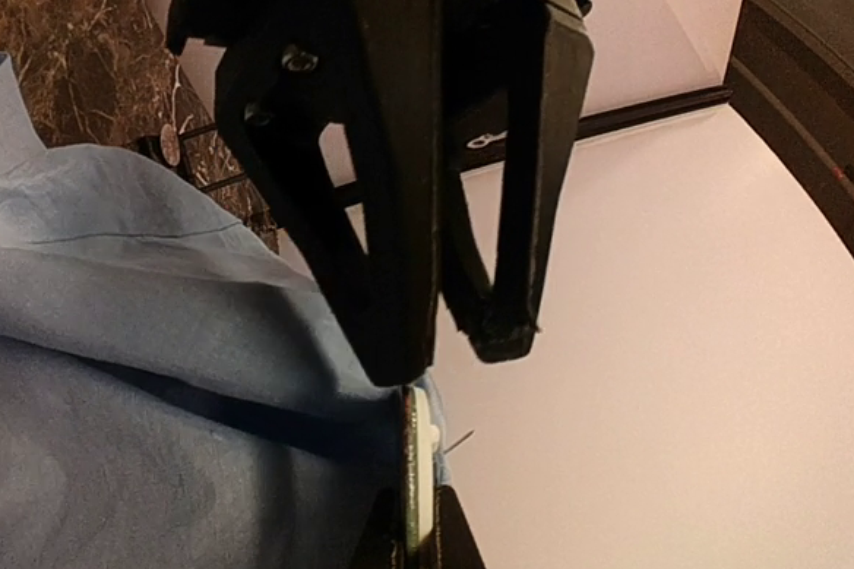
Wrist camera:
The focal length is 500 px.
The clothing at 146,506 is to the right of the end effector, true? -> no
